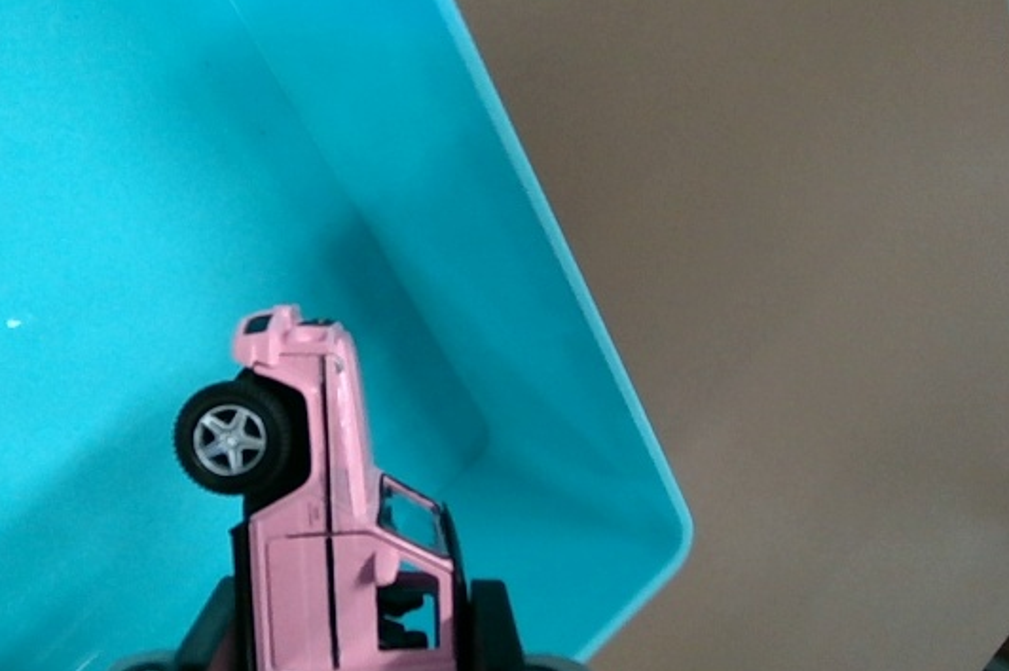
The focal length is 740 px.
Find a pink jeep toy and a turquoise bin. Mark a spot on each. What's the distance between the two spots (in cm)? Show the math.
Pink jeep toy: at (348, 560), depth ≈ 13.0 cm
Turquoise bin: at (116, 124), depth ≈ 22.3 cm
Gap across the image ≈ 13.2 cm
Depth gap = 22.3 − 13.0 = 9.3 cm
Straight-line distance = √(gap across the image² + depth gap²) = √(13.2² + 9.3²) = 16.1 cm
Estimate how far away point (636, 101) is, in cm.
31.4
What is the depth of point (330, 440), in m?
0.132
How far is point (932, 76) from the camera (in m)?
0.405
